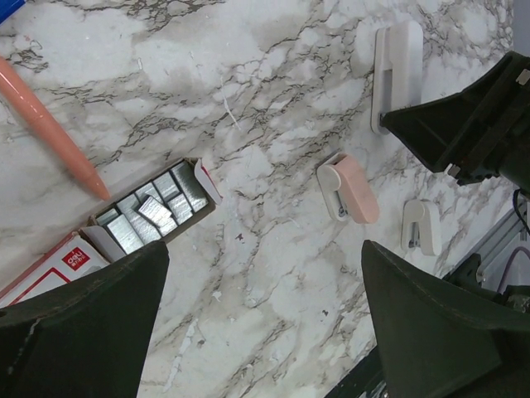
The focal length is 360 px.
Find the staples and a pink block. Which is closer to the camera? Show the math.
Staples: at (154, 207), depth ≈ 22.2 cm
Pink block: at (350, 188), depth ≈ 30.4 cm
Comparison: 22.2 < 30.4
Answer: staples
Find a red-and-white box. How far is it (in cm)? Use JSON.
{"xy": [63, 261], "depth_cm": 18.7}
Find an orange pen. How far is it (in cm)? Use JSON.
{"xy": [38, 112], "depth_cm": 17.7}
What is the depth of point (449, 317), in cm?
7.4
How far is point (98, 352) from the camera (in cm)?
9.1
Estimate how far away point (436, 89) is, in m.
0.444
